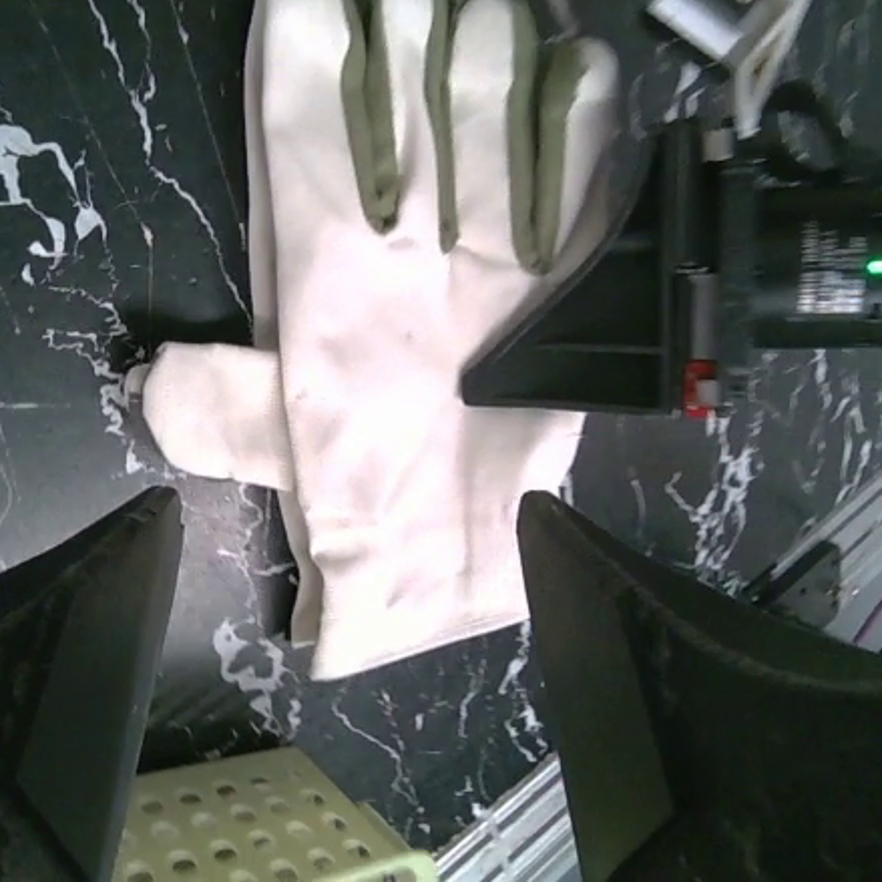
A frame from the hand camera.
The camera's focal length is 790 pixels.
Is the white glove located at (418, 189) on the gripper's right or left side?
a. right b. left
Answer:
a.
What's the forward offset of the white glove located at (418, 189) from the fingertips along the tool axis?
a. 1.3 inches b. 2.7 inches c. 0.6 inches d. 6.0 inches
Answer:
d.
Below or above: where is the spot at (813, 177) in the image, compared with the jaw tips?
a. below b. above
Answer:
b.
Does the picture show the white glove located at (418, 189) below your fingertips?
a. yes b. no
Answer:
b.
